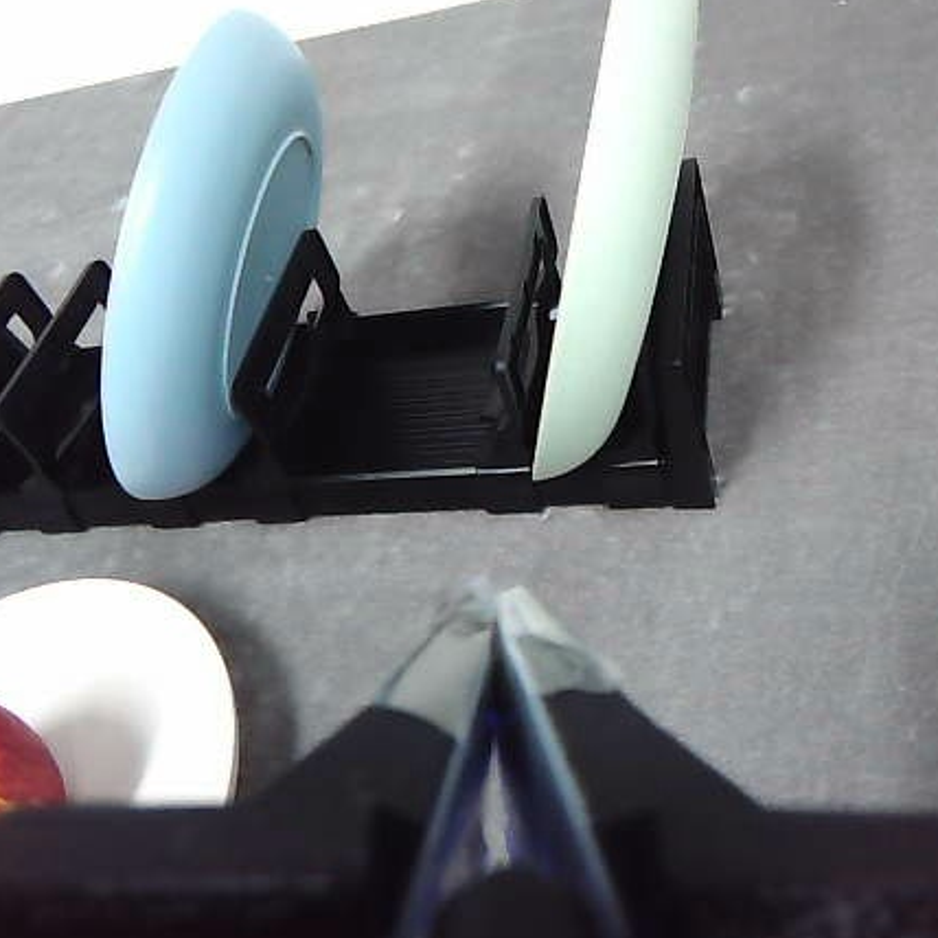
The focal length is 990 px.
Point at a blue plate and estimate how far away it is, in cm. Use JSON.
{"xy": [224, 196], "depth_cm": 33.1}
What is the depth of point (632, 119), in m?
0.265
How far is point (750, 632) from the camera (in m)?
0.340
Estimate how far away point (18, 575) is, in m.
0.471
